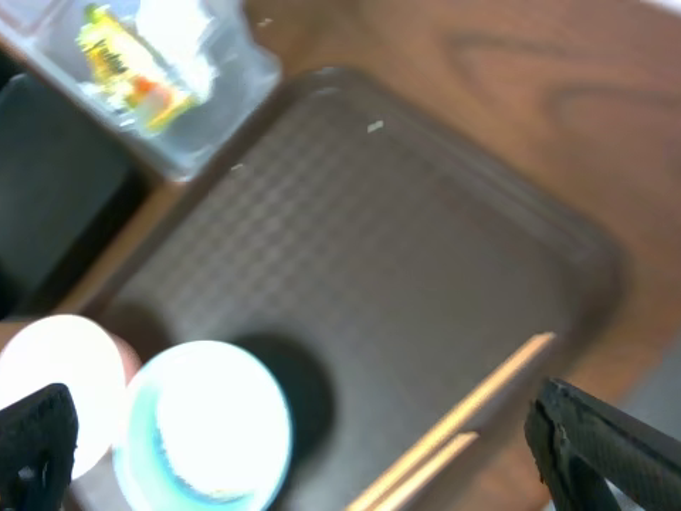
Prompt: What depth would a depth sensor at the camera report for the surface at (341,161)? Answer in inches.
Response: 14.7 inches

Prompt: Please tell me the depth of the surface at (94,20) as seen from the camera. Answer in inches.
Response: 15.4 inches

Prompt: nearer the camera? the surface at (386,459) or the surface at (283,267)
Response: The surface at (386,459)

